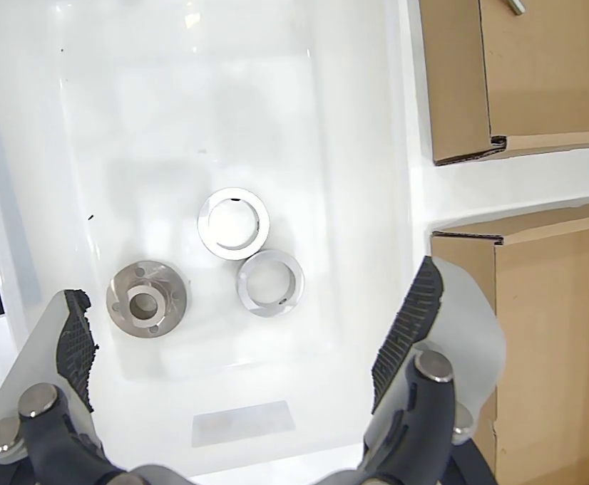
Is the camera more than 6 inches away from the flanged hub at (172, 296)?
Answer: Yes
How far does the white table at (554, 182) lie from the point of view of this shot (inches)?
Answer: 12.3 inches
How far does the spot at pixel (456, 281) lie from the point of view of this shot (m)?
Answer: 0.101 metres
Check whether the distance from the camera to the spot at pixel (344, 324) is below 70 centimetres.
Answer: Yes
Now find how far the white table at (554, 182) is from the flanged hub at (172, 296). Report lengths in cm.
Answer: 33.5 centimetres
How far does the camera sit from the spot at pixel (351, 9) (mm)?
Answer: 259 millimetres
